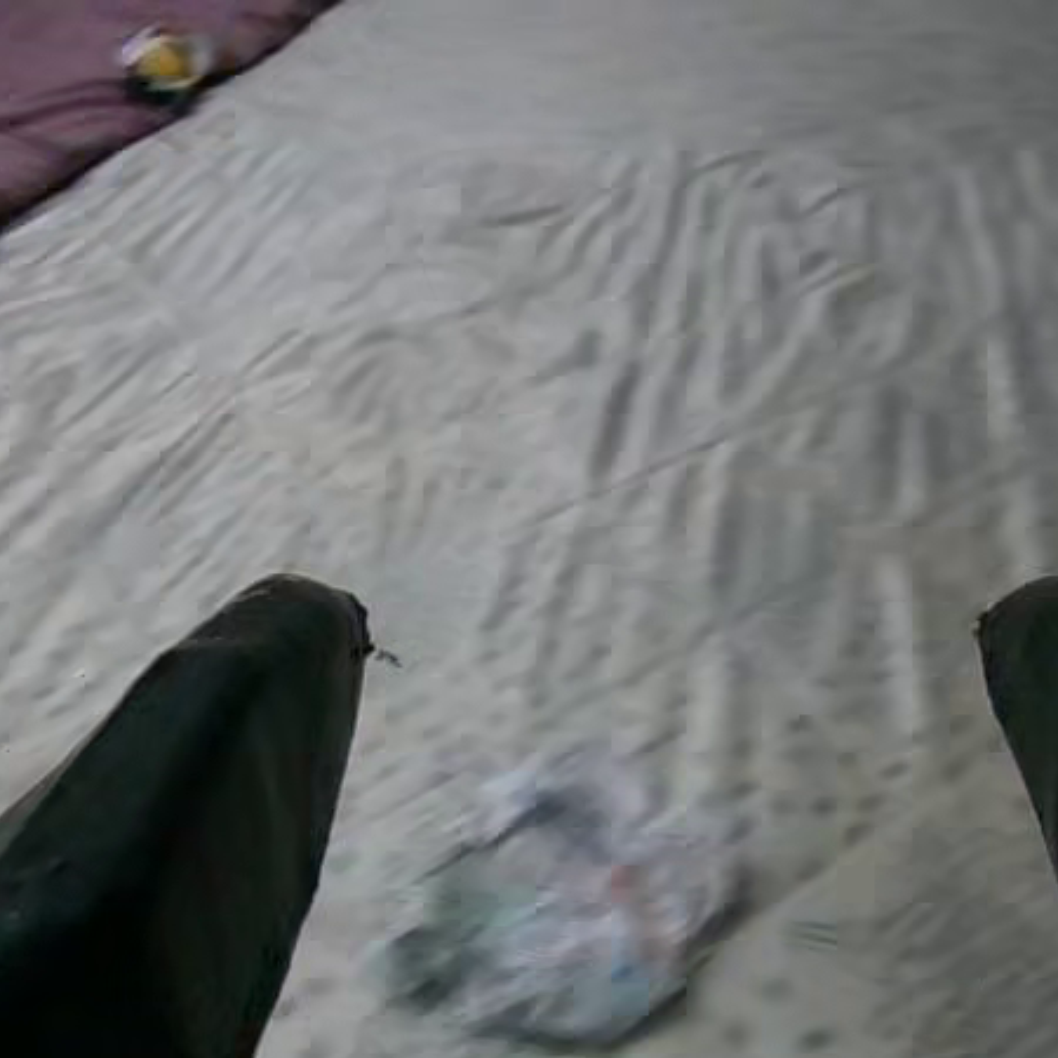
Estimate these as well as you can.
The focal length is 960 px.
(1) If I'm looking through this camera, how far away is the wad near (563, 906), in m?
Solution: That's 0.273 metres.
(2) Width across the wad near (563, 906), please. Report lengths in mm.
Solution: Just about 76 millimetres.
